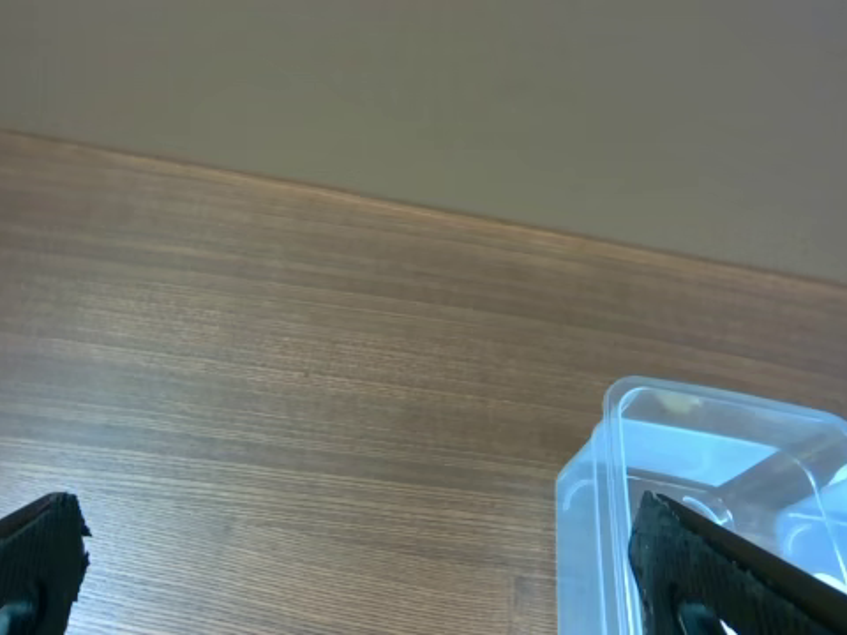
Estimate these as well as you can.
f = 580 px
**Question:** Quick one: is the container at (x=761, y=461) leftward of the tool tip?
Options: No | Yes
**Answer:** No

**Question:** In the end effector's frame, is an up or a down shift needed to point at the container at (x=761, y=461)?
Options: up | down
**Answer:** down

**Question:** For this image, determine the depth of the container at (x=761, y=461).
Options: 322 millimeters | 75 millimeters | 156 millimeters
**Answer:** 322 millimeters

